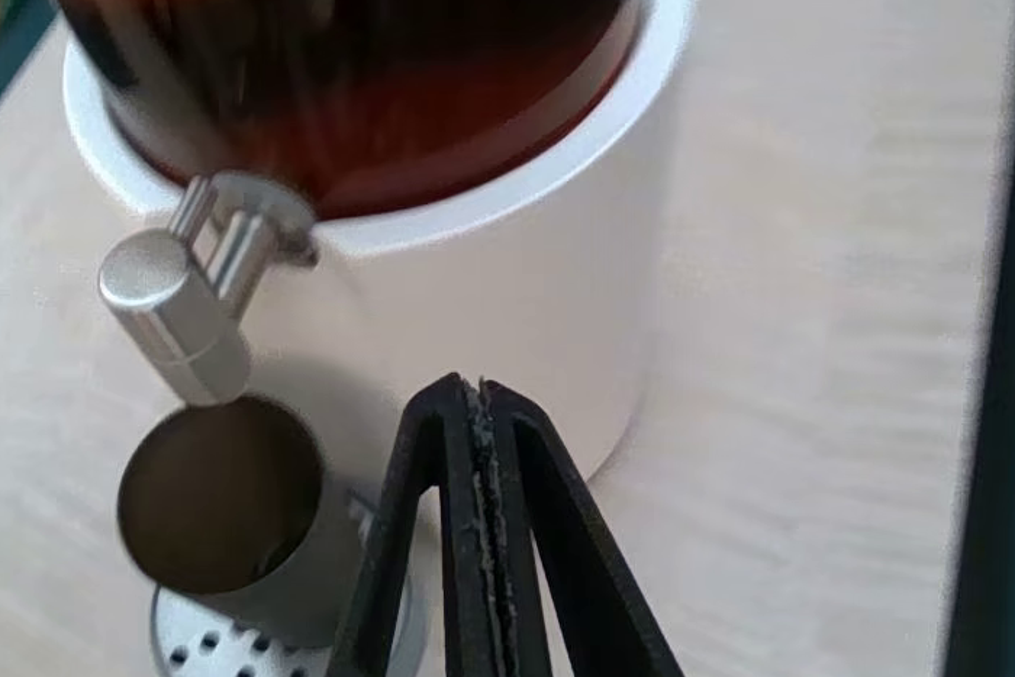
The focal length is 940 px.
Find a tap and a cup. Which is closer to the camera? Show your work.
Tap: pixel (179, 297), depth ≈ 22.1 cm
Cup: pixel (242, 537), depth ≈ 31.0 cm
Depths: 22.1 < 31.0
Answer: tap
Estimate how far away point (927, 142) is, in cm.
50.3
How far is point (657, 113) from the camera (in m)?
0.274
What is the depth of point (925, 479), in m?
0.414
